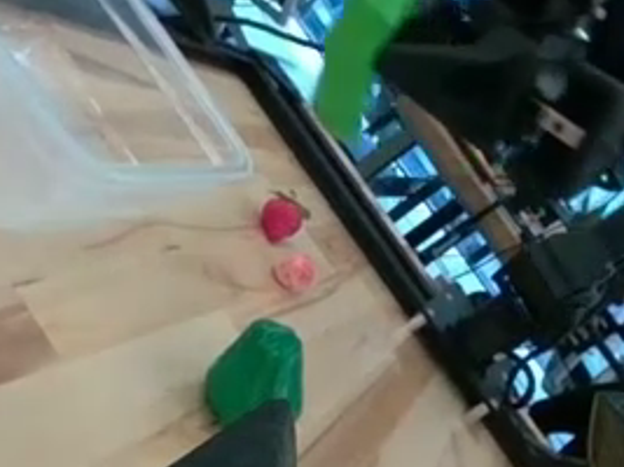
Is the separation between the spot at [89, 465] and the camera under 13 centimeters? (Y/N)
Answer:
N
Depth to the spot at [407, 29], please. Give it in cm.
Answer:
It's roughly 37.0 centimeters from the lens.
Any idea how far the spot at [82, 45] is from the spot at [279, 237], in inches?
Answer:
I get 7.5 inches.
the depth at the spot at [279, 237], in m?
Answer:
The camera is 0.587 meters from the spot at [279, 237].
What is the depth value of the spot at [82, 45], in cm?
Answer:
Around 53.2 centimeters.
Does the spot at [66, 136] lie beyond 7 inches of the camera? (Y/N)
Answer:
Y
